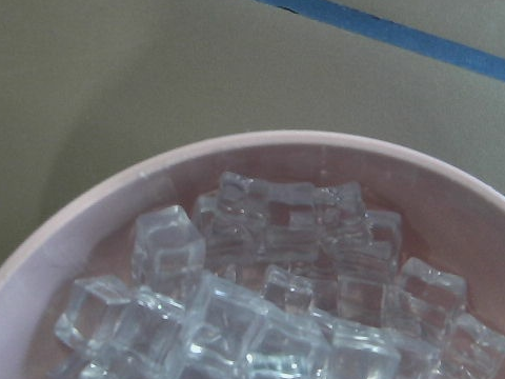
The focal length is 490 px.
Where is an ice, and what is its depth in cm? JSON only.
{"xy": [168, 252], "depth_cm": 18.2}
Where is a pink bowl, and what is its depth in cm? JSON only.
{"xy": [463, 227], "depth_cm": 15.8}
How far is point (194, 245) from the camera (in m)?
0.183
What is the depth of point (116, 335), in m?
0.173
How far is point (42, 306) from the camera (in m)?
0.171
